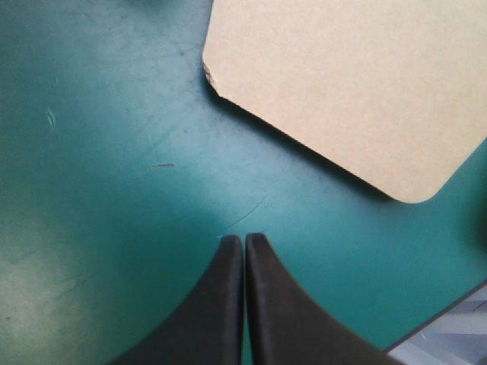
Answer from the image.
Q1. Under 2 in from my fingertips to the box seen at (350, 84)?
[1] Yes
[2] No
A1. 2

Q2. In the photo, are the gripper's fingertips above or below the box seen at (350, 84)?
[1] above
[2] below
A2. 2

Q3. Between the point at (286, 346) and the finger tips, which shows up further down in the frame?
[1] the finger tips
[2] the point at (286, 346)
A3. 2

